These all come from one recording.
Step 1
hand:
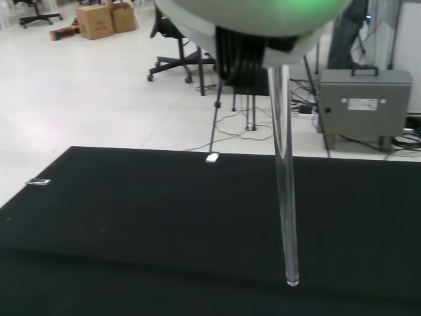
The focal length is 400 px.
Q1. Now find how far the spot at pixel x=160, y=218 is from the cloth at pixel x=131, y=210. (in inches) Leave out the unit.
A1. 2.4

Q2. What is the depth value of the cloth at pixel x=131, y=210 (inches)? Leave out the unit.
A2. 27.7

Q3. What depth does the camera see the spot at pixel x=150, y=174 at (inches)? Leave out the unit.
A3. 31.7

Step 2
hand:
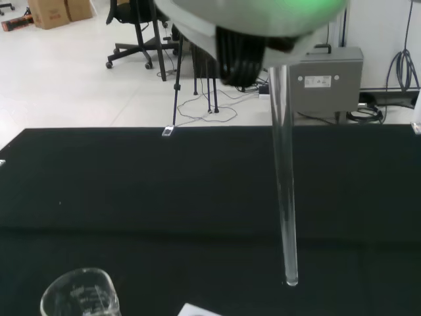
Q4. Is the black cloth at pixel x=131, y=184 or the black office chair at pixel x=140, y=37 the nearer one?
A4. black cloth

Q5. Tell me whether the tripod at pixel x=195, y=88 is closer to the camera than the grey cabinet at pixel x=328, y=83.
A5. Nope.

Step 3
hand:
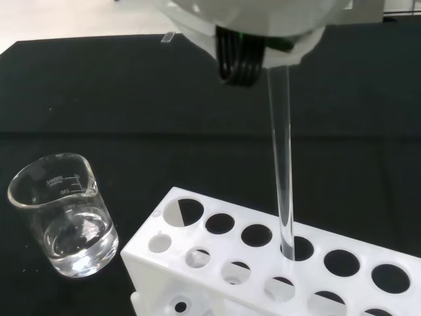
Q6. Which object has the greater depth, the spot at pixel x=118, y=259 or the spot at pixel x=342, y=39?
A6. spot at pixel x=342, y=39

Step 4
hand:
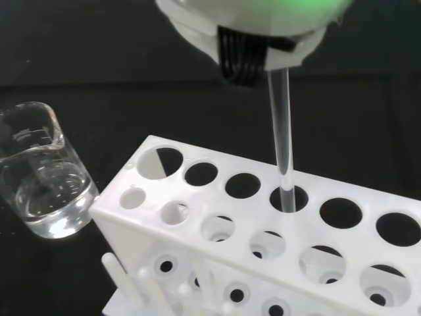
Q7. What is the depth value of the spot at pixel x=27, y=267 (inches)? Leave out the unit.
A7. 13.0

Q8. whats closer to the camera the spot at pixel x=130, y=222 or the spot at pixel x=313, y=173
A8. spot at pixel x=130, y=222

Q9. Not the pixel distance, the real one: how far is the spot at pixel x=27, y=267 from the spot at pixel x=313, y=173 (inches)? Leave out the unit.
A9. 9.9

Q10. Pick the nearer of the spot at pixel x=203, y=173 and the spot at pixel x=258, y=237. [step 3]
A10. spot at pixel x=258, y=237

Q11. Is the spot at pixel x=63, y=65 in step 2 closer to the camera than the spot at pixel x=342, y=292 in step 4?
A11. Nope.

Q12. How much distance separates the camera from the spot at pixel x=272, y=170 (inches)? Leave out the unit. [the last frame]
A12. 9.6

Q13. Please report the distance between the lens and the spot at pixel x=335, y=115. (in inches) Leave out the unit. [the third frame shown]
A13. 20.6

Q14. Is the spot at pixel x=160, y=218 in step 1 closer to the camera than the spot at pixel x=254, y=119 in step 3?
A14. Nope.

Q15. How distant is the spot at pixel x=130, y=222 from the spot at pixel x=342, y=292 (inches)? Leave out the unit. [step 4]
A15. 4.7

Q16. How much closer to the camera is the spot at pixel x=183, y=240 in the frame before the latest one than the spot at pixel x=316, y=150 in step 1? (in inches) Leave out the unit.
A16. 78.8

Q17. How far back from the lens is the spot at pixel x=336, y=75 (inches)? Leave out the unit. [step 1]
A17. 85.5

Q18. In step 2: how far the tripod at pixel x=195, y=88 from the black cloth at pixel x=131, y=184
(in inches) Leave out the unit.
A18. 89.4

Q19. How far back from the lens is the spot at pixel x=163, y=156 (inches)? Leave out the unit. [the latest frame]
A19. 11.8

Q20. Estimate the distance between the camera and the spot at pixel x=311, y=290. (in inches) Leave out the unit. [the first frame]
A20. 20.6

